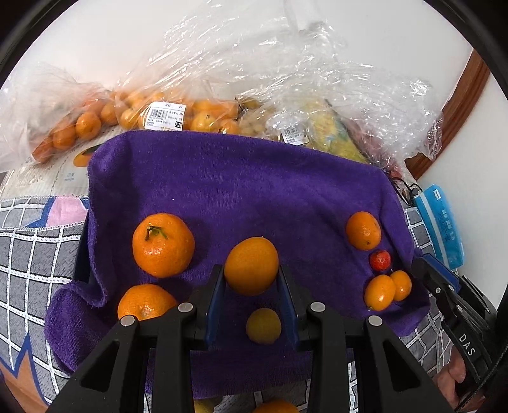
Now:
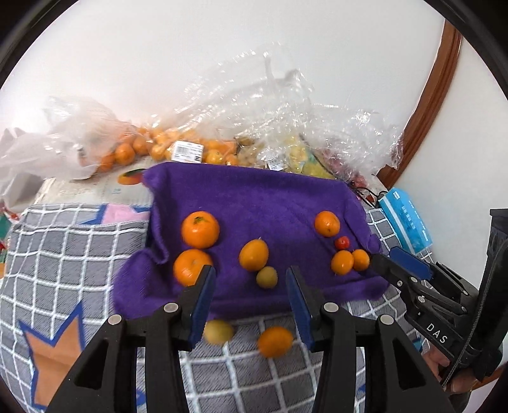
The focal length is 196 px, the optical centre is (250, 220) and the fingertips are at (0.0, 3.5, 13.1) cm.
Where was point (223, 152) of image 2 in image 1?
[217, 115]
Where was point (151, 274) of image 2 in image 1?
[84, 325]
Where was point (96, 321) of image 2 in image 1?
[44, 363]
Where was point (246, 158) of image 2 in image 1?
[250, 125]
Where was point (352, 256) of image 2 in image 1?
[393, 283]
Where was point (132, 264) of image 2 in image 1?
[58, 307]
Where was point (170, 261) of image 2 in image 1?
[113, 300]
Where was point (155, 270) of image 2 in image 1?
[91, 316]
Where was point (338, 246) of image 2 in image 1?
[375, 265]
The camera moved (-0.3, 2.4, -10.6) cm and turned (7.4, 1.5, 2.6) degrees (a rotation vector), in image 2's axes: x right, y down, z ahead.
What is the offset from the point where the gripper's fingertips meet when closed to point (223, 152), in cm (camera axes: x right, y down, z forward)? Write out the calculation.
In image 1: (217, 115)
Lens distortion: too large to triangulate
Estimated depth: about 32.3 cm
Right of the camera: about -4.6 cm
Down from the camera: about -11.9 cm
Offset = (right, down, depth) - fingertips = (-4.6, -11.9, 32.3) - (0.0, 3.5, 13.1) = (-4.6, -15.4, 19.2) cm
Would closing now pinch that exact spot? no
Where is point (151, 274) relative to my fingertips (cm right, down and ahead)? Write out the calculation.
In image 1: (84, 325)
Lens distortion: too large to triangulate
Estimated depth: about 16.6 cm
Right of the camera: about -9.5 cm
Down from the camera: about 5.2 cm
Offset = (right, down, depth) - fingertips = (-9.5, 5.2, 16.6) - (0.0, 3.5, 13.1) = (-9.5, 1.7, 3.5) cm
Would closing now pinch that exact spot? no
